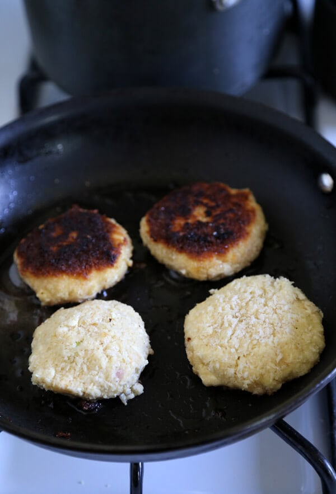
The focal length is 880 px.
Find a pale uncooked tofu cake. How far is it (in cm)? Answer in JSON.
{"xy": [253, 335], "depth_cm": 51.9}
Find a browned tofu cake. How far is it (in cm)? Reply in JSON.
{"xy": [205, 230], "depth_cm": 58.3}
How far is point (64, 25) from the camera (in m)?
0.63
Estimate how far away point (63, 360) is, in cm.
52.0
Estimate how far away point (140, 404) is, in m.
0.52
